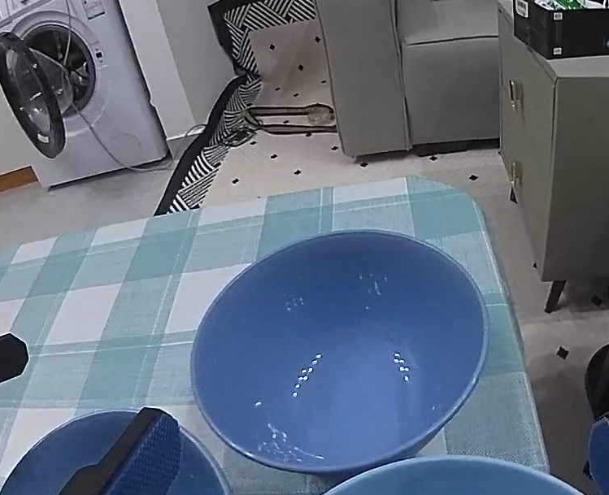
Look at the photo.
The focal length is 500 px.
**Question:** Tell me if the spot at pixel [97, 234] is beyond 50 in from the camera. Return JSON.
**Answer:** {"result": false}

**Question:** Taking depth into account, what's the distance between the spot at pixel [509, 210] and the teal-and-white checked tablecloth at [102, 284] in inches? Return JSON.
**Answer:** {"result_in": 36.8}

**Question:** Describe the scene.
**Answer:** Several blue bowls sit on a table covered with a checked cloth, with dark gripper parts showing at the edges. Behind the table are a front-loading washing machine with its door open, a grey upholstered seat and a cabinet. A patterned rug with a black-and-white border lies on the floor.

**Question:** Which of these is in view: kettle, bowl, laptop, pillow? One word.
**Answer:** Bowl

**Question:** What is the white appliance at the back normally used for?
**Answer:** It is used for washing clothes.

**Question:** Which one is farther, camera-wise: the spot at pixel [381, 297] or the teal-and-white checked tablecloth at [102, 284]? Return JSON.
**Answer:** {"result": "teal-and-white checked tablecloth at [102, 284]"}

